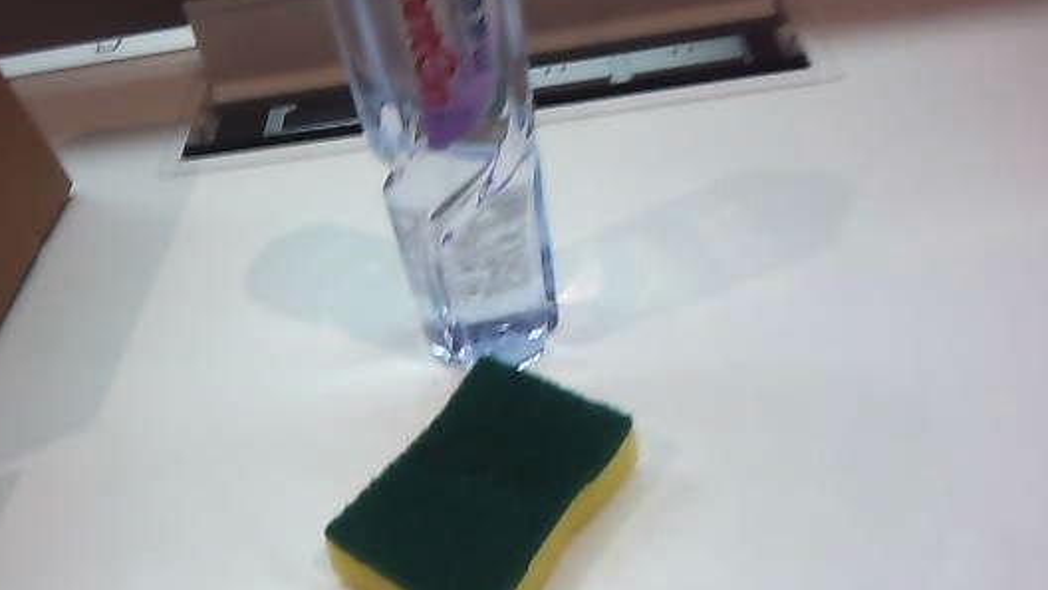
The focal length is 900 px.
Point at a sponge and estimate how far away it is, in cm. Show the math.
Location: (459, 533)
Endpoints: (414, 445), (559, 553)
Span in pixels = √((559 - 414)² + (553 - 445)²) = 181 px
Real span ≈ 6.7 cm
Depth = focal length · real span / span in pixels = 900 · 6.7 / 181 = 33.3 cm
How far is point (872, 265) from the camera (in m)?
0.397
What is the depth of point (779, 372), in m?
0.369
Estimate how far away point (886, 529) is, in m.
0.315
